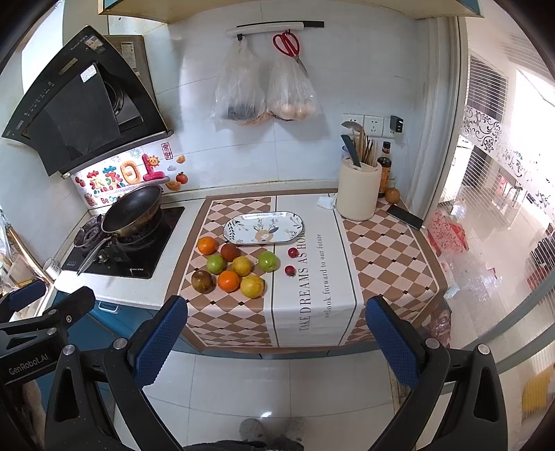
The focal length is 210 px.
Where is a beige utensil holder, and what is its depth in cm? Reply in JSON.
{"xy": [359, 184], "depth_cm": 65.9}
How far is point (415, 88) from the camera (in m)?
0.57
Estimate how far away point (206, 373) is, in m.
1.05
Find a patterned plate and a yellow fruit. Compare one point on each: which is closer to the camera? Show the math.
Patterned plate: pixel (274, 226), depth ≈ 76.9 cm
Yellow fruit: pixel (251, 284), depth ≈ 55.2 cm
Compare the depths: 55.2 < 76.9
Closer to the camera: yellow fruit
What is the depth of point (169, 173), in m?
0.88
